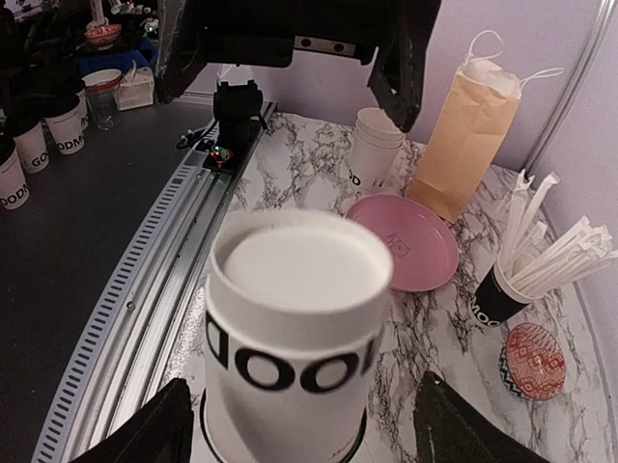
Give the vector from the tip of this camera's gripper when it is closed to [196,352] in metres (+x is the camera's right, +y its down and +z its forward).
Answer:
(-0.126, 0.096, 0.274)

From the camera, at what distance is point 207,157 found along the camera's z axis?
614 mm

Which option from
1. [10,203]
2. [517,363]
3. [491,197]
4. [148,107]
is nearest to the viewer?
[517,363]

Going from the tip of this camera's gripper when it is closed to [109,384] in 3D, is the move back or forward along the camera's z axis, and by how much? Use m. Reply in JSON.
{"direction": "forward", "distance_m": 0.227}

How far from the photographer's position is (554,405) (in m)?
0.352

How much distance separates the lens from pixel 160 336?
14.77 inches

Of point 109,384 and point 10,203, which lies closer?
point 109,384

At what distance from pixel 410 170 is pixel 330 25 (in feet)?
1.882

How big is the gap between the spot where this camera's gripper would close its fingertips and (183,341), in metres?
0.327

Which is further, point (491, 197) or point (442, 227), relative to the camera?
point (491, 197)

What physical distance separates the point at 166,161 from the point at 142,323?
34.3cm

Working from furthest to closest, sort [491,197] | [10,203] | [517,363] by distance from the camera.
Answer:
[491,197], [10,203], [517,363]

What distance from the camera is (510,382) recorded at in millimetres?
335

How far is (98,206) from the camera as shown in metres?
0.504

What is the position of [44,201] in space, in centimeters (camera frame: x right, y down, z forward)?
(-47.7, -5.2, 49.3)

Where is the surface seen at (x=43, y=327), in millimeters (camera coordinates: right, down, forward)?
(-349, 133, 346)

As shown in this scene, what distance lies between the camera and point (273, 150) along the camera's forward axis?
673 mm

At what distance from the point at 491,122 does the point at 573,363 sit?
0.429 metres

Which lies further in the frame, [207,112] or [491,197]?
[207,112]

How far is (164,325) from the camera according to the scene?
0.386 m

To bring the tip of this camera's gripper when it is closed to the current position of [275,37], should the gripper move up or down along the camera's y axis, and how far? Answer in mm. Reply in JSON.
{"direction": "up", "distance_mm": 157}

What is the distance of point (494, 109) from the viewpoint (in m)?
0.419

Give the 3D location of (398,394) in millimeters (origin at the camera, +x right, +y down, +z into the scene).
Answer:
(119, 203, 362)

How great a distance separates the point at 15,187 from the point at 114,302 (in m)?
0.329

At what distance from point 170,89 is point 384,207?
0.500 m

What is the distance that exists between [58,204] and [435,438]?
2.101ft

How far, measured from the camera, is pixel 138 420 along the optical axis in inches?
2.61
